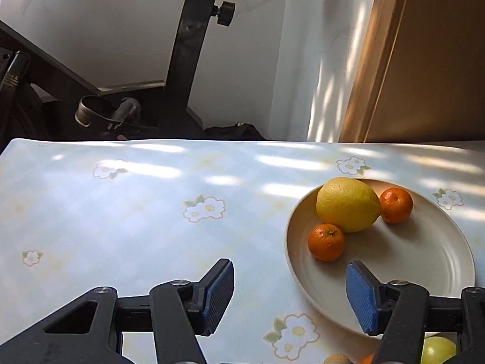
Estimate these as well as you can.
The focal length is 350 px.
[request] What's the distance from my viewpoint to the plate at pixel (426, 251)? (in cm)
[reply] The distance from the camera to the plate at pixel (426, 251) is 35.1 cm.
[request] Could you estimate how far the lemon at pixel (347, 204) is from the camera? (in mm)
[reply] The lemon at pixel (347, 204) is at a depth of 328 mm.
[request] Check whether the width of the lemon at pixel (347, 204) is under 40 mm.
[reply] no
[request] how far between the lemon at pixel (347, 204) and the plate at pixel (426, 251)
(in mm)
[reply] The segment joining the lemon at pixel (347, 204) and the plate at pixel (426, 251) has a length of 108 mm.
